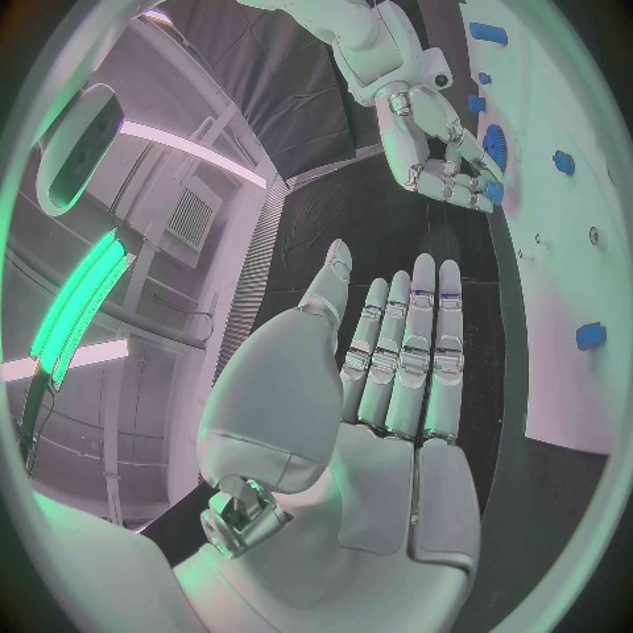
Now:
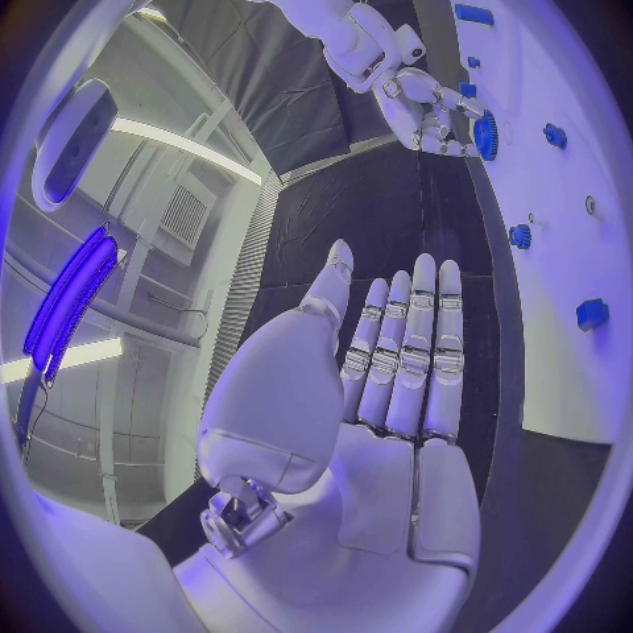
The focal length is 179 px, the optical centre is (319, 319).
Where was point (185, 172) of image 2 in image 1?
[191, 175]
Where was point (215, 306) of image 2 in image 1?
[221, 309]
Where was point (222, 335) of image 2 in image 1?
[227, 338]
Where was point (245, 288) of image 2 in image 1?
[251, 291]
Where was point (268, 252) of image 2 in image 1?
[274, 256]
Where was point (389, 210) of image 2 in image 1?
[395, 216]
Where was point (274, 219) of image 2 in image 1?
[280, 223]
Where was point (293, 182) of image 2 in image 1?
[299, 186]
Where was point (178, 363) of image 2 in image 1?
[183, 364]
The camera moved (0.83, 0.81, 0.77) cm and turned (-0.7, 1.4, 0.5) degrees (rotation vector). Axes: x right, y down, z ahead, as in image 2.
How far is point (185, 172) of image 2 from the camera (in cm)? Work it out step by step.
In image 1: (191, 175)
Lens distortion: too large to triangulate
Depth ≈ 141.6 cm
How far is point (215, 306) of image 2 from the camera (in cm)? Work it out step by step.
In image 1: (221, 309)
Lens distortion: too large to triangulate
Depth ≈ 156.9 cm
